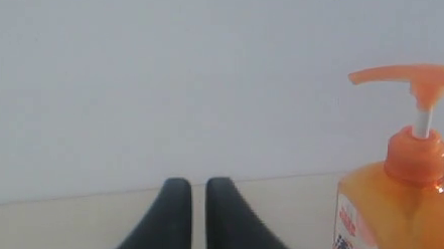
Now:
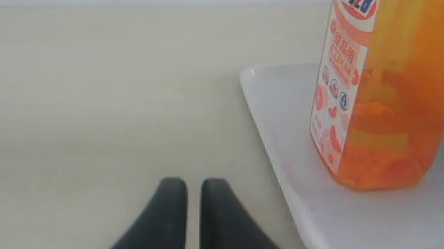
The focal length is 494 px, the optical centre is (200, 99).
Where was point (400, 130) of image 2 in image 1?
out of view
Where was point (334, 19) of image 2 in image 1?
out of view
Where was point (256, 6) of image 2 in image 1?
[263, 181]
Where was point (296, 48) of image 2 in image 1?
[304, 236]
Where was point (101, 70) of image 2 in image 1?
out of view
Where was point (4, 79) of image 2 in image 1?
out of view
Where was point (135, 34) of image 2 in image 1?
hidden
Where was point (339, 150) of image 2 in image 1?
out of view
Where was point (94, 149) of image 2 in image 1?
out of view
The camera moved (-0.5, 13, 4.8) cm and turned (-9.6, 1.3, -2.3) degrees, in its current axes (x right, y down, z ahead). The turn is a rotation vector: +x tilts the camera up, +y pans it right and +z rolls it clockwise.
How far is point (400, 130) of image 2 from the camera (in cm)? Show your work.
In image 1: out of view, so can't triangulate
Depth ≈ 35.4 cm
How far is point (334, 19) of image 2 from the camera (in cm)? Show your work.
In image 1: out of view, so can't triangulate
Depth ≈ 36.3 cm
